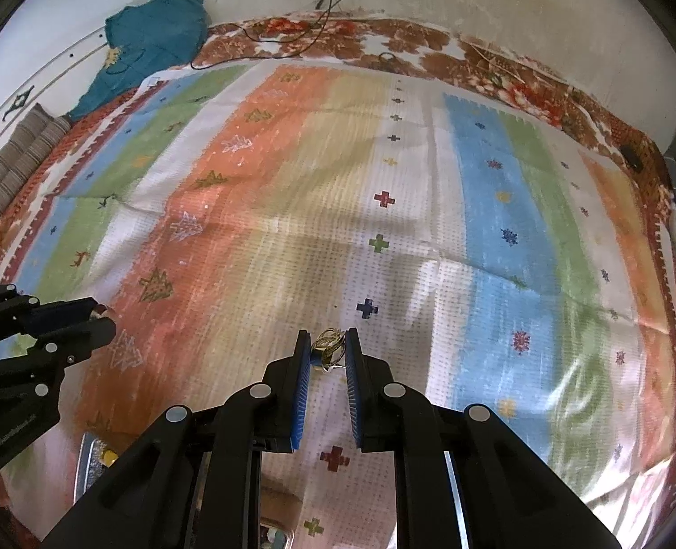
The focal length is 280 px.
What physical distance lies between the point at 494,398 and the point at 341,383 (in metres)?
0.12

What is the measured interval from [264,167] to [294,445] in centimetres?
28.0

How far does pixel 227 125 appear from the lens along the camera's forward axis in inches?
12.58

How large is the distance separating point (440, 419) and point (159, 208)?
1.032 feet

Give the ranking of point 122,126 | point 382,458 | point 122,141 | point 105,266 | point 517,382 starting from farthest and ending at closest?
1. point 122,126
2. point 122,141
3. point 105,266
4. point 517,382
5. point 382,458

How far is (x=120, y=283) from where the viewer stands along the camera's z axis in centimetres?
20.7

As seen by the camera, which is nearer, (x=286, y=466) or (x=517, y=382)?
(x=286, y=466)

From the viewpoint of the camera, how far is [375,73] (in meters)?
0.42

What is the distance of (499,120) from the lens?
1.237 feet

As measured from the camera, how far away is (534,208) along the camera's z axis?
273 millimetres

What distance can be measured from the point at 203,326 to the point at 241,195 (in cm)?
13.7

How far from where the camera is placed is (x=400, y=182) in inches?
10.59

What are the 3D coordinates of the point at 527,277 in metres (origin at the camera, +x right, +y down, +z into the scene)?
(0.187, 0.003, 0.225)

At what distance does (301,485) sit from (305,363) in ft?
0.41

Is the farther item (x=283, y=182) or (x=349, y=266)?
(x=283, y=182)

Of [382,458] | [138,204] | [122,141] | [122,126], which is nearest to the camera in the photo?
[382,458]

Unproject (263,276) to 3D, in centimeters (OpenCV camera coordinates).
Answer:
(-6.2, 0.1, 22.0)

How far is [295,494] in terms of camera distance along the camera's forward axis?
0.14 metres

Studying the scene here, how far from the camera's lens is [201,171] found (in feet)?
0.91

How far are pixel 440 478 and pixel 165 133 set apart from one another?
47.4cm

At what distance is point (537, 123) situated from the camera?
0.40m

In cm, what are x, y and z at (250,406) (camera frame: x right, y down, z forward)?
(-2.5, 3.8, 7.0)
